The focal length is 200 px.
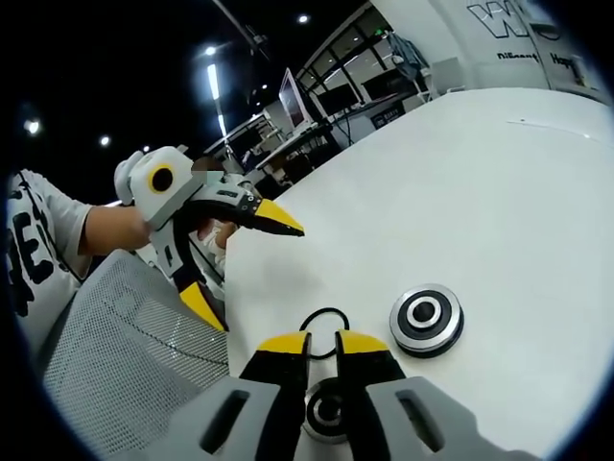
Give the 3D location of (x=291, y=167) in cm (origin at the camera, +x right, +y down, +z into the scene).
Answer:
(-43.0, -115.2, 330.5)

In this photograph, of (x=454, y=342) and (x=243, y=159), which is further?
(x=243, y=159)

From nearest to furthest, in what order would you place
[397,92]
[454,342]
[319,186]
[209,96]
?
1. [454,342]
2. [319,186]
3. [397,92]
4. [209,96]

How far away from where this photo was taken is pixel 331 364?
118 millimetres

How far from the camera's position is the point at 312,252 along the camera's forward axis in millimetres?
242

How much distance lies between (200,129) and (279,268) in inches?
194.10

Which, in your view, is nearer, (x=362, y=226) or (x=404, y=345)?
(x=404, y=345)

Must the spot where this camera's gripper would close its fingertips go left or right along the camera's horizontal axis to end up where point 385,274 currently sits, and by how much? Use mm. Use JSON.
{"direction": "right", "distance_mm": 52}

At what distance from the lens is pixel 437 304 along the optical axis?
0.091 m

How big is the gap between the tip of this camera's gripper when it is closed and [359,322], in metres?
0.028

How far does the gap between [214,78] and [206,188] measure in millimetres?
3209

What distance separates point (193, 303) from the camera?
13.4 cm

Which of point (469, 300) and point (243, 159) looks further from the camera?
point (243, 159)

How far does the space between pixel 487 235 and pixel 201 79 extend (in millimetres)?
3792

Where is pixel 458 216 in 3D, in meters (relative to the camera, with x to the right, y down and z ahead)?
(0.129, -0.017, 0.152)

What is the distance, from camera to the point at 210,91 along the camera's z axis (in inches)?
102.29

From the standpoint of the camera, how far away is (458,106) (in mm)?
416

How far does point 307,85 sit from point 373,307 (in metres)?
5.213

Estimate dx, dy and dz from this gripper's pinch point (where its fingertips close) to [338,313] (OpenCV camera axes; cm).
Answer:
(1.3, -0.1, 2.5)

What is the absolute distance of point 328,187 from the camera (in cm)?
39.5

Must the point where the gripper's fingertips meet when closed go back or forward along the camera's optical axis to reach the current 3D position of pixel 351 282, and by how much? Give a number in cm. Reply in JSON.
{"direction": "forward", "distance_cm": 4.4}

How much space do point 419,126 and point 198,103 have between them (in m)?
4.026

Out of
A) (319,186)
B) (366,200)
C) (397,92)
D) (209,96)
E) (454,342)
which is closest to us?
(454,342)

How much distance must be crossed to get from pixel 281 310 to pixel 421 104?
8.149 feet

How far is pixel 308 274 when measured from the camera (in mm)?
213

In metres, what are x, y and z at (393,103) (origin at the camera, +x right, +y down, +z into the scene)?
(0.798, -1.364, 1.665)

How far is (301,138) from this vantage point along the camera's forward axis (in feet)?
2.158
